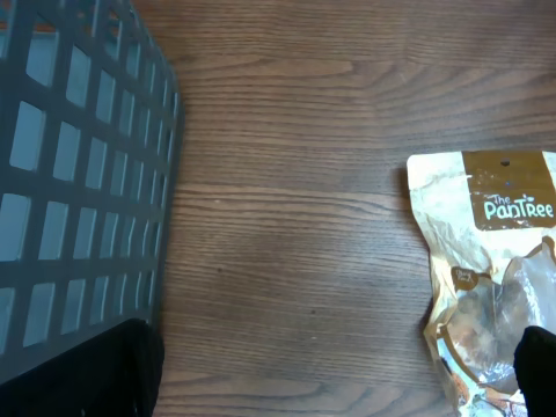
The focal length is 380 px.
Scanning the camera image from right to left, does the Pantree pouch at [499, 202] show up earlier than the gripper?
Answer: yes
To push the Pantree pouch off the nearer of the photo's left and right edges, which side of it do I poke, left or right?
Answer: left
